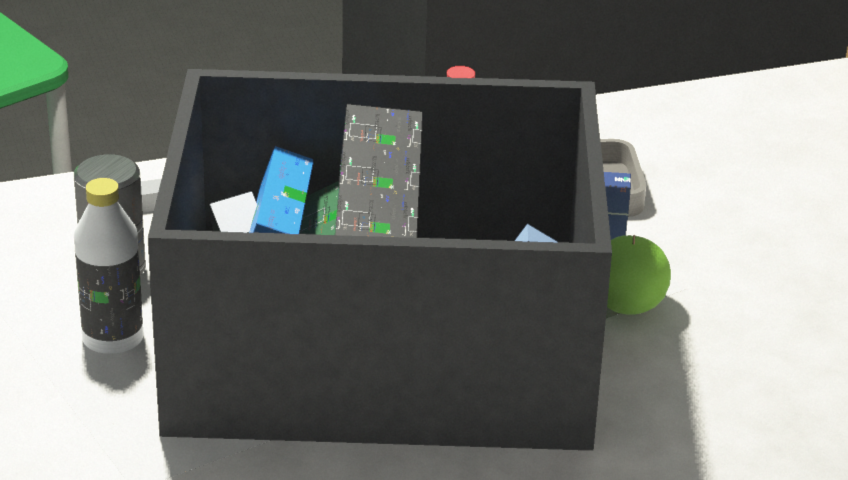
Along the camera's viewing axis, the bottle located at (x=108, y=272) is 1.92 m out.
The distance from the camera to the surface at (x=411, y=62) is 3.24 m.
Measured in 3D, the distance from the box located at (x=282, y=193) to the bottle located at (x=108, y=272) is 0.18 m.
